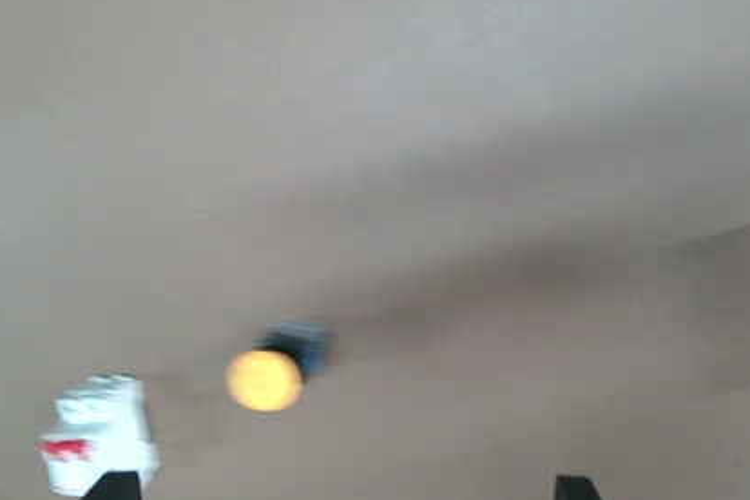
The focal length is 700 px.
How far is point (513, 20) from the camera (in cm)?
45.1
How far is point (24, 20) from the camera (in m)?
0.487
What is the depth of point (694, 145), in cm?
45.4
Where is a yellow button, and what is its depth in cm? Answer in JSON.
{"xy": [265, 381], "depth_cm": 43.5}
